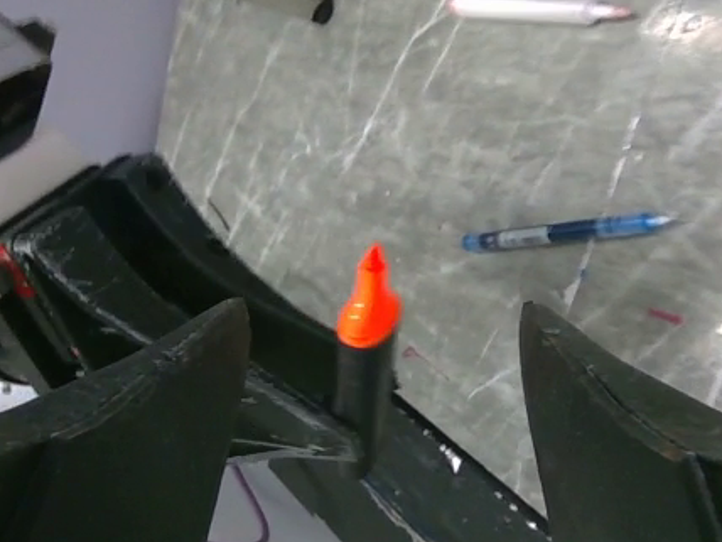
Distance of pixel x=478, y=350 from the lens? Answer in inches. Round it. 15 in
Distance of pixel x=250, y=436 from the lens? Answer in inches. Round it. 9 in
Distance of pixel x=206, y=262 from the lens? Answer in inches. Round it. 9 in
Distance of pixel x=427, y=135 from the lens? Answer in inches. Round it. 16 in
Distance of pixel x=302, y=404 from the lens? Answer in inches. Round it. 9 in
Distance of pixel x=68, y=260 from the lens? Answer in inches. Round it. 8 in
